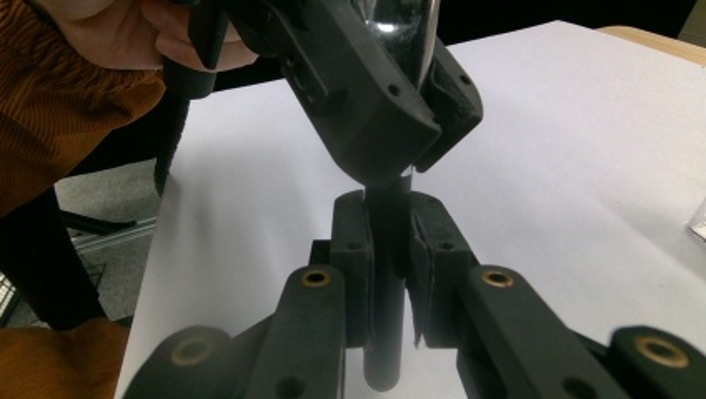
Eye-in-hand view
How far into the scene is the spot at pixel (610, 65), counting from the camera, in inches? 14.2 in
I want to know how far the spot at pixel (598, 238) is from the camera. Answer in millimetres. 204 mm
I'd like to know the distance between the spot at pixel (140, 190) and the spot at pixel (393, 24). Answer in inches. 65.4 in
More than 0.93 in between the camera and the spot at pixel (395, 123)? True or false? true
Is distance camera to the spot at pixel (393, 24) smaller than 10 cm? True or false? true
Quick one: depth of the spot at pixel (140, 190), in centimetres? 147.9 cm
